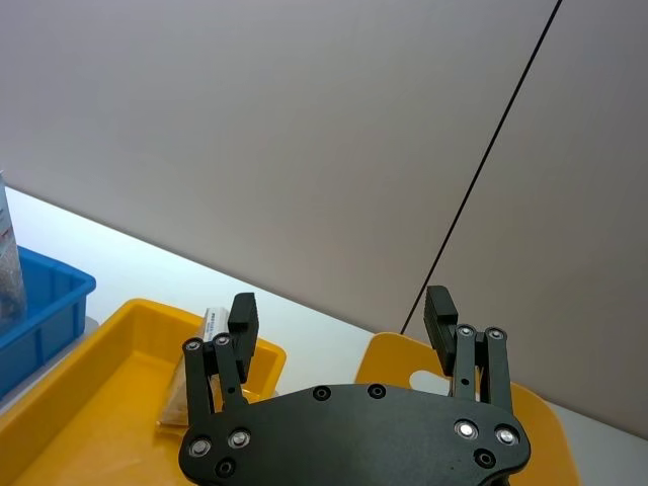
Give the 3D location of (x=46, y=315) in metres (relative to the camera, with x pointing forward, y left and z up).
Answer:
(0.362, 0.257, -0.067)

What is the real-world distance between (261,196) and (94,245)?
0.827ft

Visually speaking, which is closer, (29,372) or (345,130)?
(29,372)

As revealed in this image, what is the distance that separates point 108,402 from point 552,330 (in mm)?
555

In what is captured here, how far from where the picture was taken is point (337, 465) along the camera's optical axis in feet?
0.319

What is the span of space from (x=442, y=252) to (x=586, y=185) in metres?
0.184

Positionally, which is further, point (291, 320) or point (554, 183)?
point (291, 320)

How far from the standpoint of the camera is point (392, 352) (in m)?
0.353

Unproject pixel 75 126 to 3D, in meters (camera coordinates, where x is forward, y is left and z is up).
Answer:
(0.570, 0.362, 0.169)

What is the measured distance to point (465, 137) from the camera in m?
0.467

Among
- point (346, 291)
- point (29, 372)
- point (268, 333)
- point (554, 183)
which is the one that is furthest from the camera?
point (346, 291)

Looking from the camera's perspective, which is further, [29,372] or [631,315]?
[631,315]

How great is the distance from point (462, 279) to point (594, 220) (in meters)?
0.174

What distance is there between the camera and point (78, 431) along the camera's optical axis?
0.346m

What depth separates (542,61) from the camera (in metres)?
0.412

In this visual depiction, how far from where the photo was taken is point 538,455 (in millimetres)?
395

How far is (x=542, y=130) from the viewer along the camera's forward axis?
1.449 ft

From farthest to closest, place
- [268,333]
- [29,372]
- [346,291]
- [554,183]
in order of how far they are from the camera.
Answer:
1. [346,291]
2. [268,333]
3. [554,183]
4. [29,372]

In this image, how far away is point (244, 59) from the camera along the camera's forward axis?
48.3cm

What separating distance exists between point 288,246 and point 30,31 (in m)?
0.441

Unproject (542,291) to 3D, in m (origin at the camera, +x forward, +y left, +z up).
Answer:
(0.531, -0.291, -0.065)

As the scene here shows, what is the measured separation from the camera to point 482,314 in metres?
0.571
